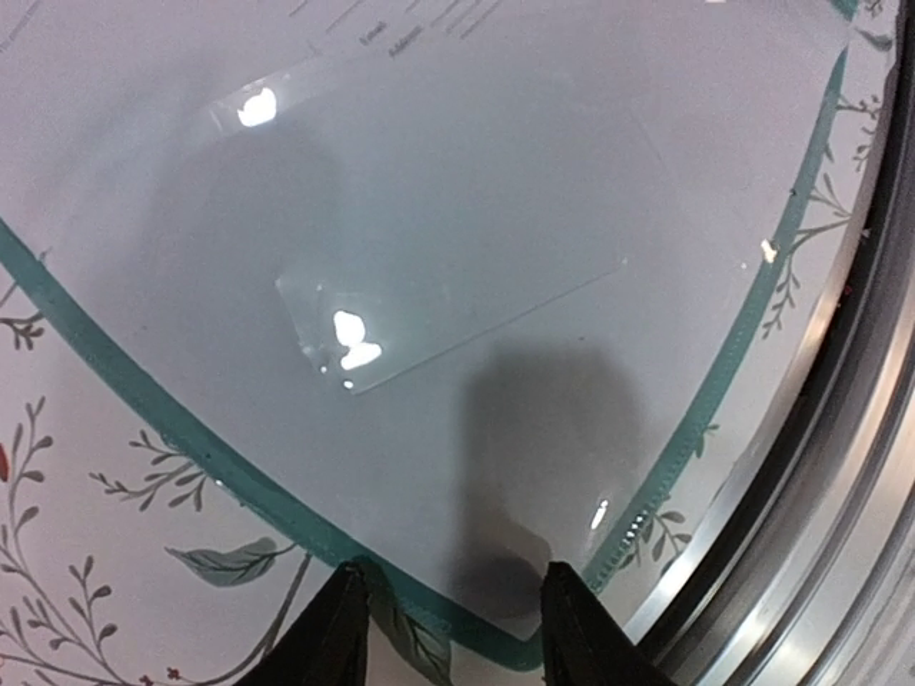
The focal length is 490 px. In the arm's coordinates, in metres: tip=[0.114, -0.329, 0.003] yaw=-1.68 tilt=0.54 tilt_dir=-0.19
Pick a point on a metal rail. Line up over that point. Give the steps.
Metal rail: pixel (858, 486)
Spot straight below the gripper: (454, 581)
Error right in the picture ≈ 0.114 m
Error up in the picture ≈ 0.012 m
Picture right, in the arm's axes = (cos(yaw), sin(yaw)) = (cos(-1.68), sin(-1.68)) = (-0.109, -0.994)
Picture up, in the arm's axes = (-sin(yaw), cos(yaw)) = (0.994, -0.109)
Move = error right × picture right + error up × picture up = 0.114 × (-0.109, -0.994) + 0.012 × (0.994, -0.109) = (0.000, -0.115) m
New position = tip + move = (0.114, -0.329) + (0.000, -0.115) = (0.114, -0.444) m
Distance to move = √(0.000² + (-0.115)²) = 0.115 m
Lined up before moving (within 0.02 m)? 0.115 ≥ 0.02, so no
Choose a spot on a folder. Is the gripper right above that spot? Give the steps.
Folder: pixel (172, 428)
Spot straight below the gripper: (454, 581)
Error right in the picture ≈ -0.064 m
Error up in the picture ≈ 0.031 m
Picture right, in the arm's axes = (cos(yaw), sin(yaw)) = (cos(-1.68), sin(-1.68)) = (-0.109, -0.994)
Picture up, in the arm's axes = (-sin(yaw), cos(yaw)) = (0.994, -0.109)
Move = error right × picture right + error up × picture up = -0.064 × (-0.109, -0.994) + 0.031 × (0.994, -0.109) = (0.038, 0.060) m
New position = tip + move = (0.114, -0.329) + (0.038, 0.060) = (0.152, -0.269) m
Distance to move = √(0.038² + 0.060²) = 0.071 m
Lined up (within 0.02 m)? 0.071 ≥ 0.02, so no
